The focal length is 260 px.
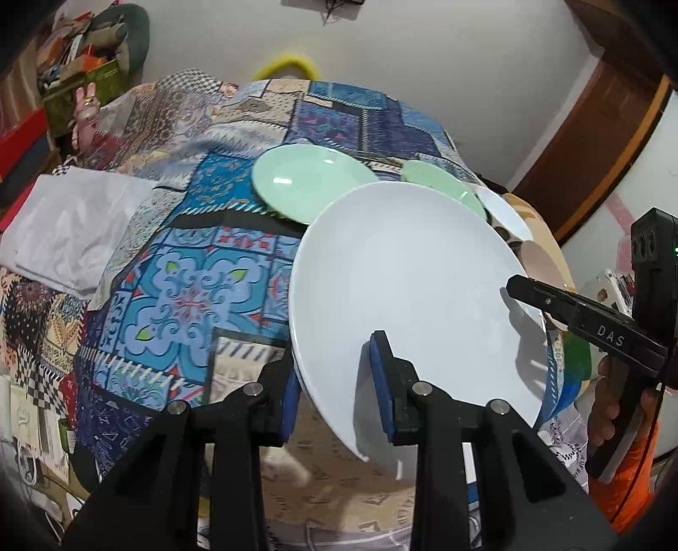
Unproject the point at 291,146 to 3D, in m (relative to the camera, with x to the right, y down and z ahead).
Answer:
(-0.073, -0.194, 0.358)

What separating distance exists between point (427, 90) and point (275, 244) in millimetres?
1676

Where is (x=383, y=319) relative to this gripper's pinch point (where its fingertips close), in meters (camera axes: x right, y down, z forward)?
(0.024, -0.010, 0.008)

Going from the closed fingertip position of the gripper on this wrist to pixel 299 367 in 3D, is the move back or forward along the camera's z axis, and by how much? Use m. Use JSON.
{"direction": "back", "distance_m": 0.035}

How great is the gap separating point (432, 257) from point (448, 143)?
2.519 feet

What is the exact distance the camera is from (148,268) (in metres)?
0.213

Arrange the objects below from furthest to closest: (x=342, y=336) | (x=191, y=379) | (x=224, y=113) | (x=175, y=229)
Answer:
(x=224, y=113) > (x=175, y=229) > (x=191, y=379) > (x=342, y=336)

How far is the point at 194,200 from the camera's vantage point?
11.77 inches

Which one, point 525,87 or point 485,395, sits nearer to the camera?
point 485,395

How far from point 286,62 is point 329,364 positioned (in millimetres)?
1559

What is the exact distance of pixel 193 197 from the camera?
333mm

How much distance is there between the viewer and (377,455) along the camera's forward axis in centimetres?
8.9

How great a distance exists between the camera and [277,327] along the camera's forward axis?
21.6 centimetres

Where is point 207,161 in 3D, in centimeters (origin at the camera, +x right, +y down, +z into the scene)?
(-26.2, -22.3, 43.5)

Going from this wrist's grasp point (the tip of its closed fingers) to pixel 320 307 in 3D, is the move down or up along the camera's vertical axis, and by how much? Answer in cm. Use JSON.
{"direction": "up", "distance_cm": 2.0}

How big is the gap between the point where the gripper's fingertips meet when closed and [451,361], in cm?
7.3

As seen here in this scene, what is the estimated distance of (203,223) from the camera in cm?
26.6

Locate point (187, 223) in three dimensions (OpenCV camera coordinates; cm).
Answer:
(-18.1, -6.0, 26.6)

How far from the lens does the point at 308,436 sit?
164 mm

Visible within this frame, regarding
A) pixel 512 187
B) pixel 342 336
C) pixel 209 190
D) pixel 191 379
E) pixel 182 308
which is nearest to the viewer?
pixel 342 336

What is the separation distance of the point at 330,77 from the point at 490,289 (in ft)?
5.085

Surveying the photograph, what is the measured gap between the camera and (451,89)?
1.287 meters

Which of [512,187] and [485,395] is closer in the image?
[485,395]

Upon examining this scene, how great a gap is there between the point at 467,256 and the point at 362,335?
4.36 inches

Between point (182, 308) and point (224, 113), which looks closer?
point (182, 308)

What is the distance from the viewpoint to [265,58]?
1.022 metres

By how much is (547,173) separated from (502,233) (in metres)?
2.116
